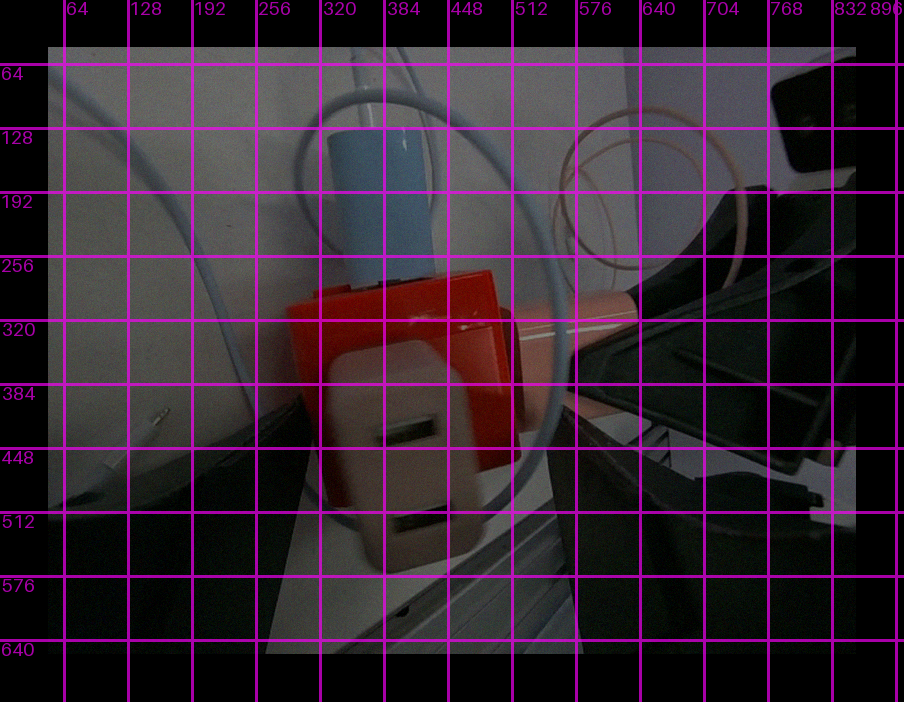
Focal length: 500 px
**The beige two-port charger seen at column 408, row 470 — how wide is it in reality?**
2.7 cm

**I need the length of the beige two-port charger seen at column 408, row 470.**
4.9 cm

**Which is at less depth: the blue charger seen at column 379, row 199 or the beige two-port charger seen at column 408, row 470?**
the beige two-port charger

